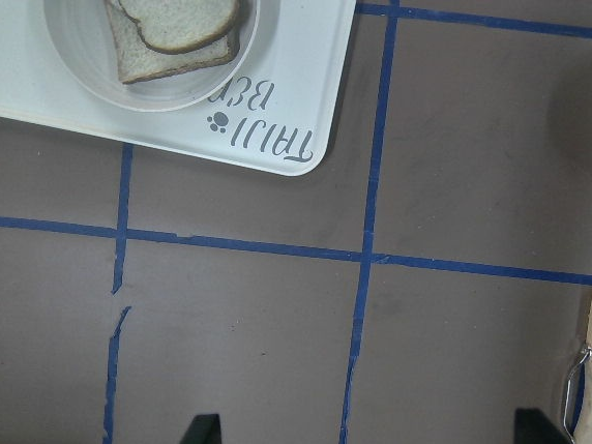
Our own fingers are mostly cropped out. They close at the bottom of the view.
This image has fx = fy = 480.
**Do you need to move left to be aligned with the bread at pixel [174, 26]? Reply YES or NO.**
YES.

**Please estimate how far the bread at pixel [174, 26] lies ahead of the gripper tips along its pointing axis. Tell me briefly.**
322 mm along the approach axis.

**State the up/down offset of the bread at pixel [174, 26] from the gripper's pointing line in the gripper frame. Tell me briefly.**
Target offset 243 mm up.

